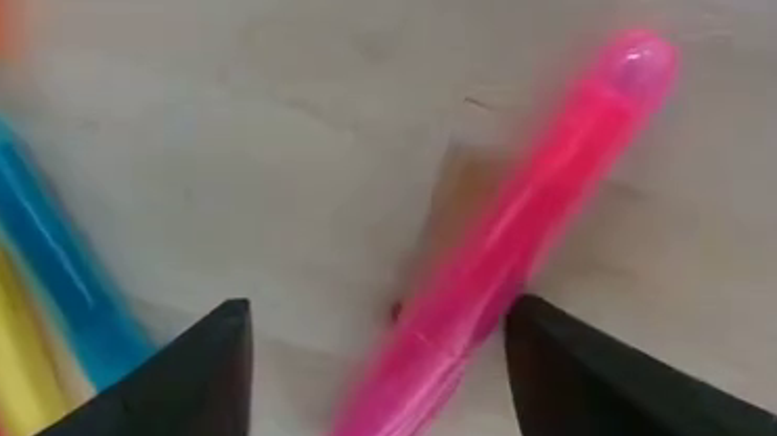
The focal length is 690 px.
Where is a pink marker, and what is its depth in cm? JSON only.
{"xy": [453, 313], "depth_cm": 10.0}
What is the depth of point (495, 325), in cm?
10.4
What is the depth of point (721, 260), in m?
0.094
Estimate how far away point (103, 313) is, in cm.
11.6
